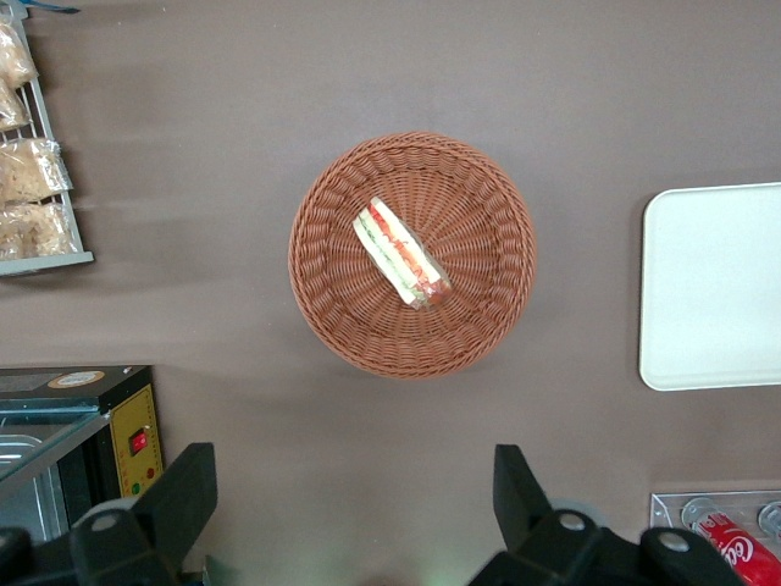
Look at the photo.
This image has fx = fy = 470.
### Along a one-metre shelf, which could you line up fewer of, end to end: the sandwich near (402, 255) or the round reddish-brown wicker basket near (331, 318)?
The round reddish-brown wicker basket

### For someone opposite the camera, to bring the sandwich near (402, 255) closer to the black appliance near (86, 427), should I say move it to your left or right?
Right

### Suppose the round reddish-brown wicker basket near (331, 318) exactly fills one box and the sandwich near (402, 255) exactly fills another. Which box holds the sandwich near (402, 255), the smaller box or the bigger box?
The smaller box

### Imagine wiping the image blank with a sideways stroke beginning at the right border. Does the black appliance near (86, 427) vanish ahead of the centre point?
No

